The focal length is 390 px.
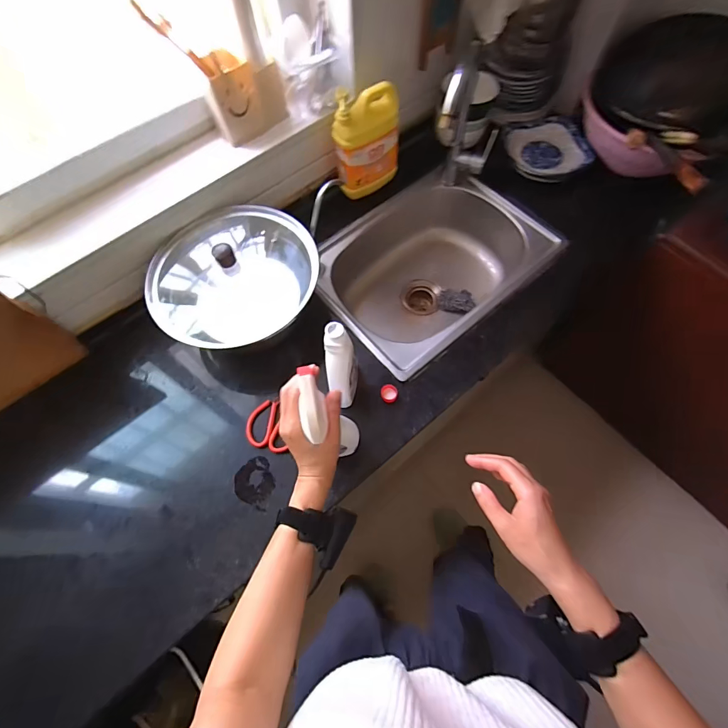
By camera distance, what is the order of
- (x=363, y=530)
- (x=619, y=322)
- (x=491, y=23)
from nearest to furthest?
(x=491, y=23) < (x=619, y=322) < (x=363, y=530)

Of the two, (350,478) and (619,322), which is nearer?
(350,478)

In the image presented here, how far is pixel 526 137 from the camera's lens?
39.08 inches

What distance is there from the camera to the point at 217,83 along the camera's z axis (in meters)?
0.692

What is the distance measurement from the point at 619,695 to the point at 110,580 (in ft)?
2.348

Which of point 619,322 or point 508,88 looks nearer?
point 508,88

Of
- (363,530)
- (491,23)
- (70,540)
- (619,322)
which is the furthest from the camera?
(363,530)

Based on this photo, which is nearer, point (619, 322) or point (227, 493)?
point (227, 493)

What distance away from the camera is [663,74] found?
77.4cm

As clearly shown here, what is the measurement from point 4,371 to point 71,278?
23.2 centimetres

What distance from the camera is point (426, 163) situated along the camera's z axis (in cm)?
98.4

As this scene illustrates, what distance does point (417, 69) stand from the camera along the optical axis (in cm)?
89.2

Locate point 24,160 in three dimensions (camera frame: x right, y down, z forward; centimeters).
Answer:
(-60.6, -36.4, 70.2)

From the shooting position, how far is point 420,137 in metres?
1.011

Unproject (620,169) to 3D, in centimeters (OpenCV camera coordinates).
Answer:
(57.2, -43.3, 87.6)

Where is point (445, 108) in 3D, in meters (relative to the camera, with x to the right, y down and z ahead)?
(0.138, -0.431, 0.662)

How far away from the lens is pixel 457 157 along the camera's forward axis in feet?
2.968

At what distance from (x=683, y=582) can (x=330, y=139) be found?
66.76 inches

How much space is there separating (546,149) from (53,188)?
1.059 m

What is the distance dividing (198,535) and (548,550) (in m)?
0.561

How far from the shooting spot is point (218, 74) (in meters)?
0.684

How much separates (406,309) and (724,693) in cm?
153.0

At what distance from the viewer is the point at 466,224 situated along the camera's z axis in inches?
38.03
